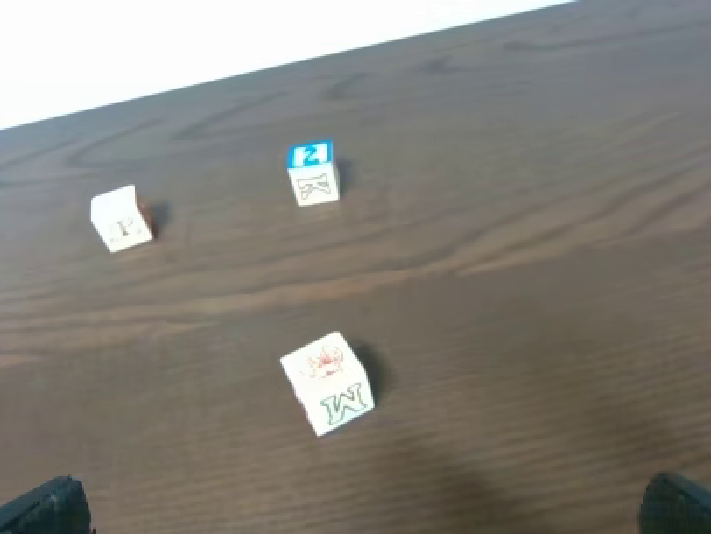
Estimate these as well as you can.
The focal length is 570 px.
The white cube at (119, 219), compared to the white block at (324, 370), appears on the left side in the image.
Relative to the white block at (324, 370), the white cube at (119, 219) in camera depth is farther.
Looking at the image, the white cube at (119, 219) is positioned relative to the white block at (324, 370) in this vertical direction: up.
